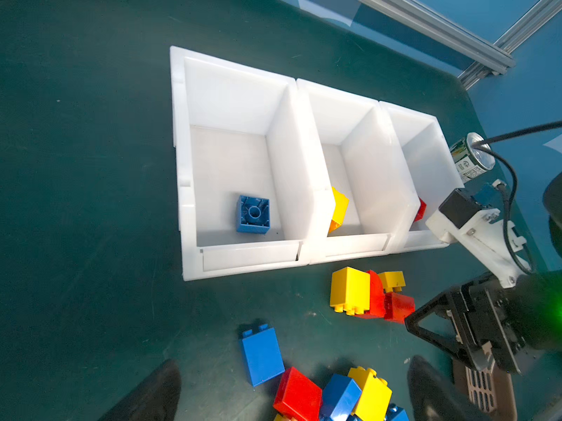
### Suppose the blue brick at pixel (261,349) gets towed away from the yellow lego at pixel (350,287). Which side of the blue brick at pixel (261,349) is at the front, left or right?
left

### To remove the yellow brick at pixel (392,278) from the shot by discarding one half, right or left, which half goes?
right

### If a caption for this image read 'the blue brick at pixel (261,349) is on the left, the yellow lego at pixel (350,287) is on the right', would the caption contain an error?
no

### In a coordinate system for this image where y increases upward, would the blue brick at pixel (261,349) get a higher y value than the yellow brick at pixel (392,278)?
no

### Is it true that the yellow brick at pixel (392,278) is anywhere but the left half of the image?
yes

